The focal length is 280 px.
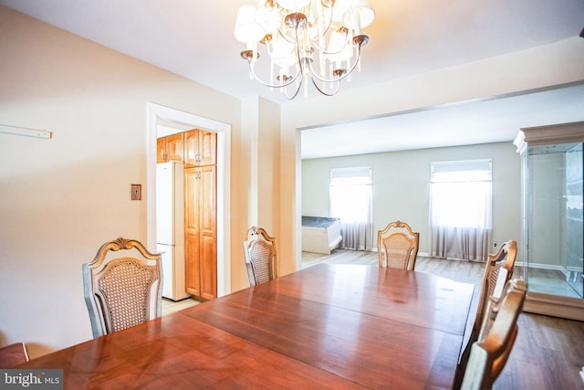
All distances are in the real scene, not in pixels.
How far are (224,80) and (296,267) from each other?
2.26m

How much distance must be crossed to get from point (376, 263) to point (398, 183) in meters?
2.16

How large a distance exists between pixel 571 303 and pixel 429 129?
2886mm

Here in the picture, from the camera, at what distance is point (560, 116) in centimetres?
397

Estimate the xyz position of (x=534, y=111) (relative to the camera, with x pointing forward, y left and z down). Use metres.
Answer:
(3.74, -3.20, -1.10)

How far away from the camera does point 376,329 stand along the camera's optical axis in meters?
1.21

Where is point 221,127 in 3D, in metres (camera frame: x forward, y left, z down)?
(3.14, 0.78, -0.75)

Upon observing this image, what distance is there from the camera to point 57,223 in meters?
1.93

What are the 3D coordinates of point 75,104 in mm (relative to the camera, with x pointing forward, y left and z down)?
(2027, 1552, -647)

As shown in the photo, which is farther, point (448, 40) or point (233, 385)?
point (448, 40)

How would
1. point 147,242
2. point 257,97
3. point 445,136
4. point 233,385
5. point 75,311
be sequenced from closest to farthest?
point 233,385 < point 75,311 < point 147,242 < point 257,97 < point 445,136

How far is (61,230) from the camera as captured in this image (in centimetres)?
195

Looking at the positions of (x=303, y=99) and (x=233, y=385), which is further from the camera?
(x=303, y=99)

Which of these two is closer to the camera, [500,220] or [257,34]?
[257,34]

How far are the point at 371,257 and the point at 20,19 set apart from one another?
252 inches

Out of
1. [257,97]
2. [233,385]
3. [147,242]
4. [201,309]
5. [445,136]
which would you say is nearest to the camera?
[233,385]

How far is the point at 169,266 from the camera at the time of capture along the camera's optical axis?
3.59 metres

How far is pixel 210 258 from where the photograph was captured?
3.47m

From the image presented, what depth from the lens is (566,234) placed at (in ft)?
12.0

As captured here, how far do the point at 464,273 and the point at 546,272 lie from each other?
1617mm

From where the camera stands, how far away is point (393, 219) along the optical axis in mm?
6887

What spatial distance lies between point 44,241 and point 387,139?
5.21 metres

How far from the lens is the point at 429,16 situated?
5.91 ft
